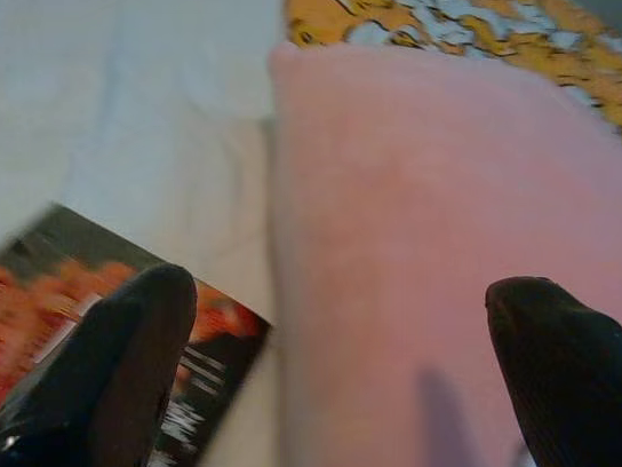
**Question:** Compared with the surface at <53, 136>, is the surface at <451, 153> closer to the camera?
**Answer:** yes

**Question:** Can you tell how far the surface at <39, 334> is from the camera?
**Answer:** 210 millimetres

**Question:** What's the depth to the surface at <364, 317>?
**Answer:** 172 millimetres

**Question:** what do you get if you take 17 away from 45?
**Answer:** 28

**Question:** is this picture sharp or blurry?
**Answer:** quite blurry

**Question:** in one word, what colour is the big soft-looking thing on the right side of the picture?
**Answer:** pink

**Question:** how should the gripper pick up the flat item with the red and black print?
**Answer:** pinch it gently by an edge

